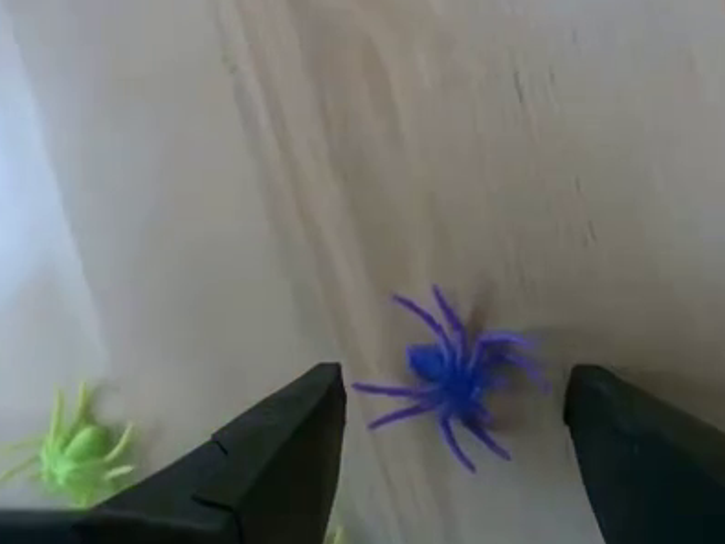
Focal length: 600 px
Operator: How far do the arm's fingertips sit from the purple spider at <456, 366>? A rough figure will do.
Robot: 6 millimeters
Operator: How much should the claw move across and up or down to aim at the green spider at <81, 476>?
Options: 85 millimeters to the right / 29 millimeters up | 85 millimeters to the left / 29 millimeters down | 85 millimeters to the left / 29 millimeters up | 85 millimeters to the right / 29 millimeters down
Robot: 85 millimeters to the left / 29 millimeters down
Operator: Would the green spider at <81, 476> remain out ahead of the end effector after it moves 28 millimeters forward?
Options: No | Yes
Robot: No
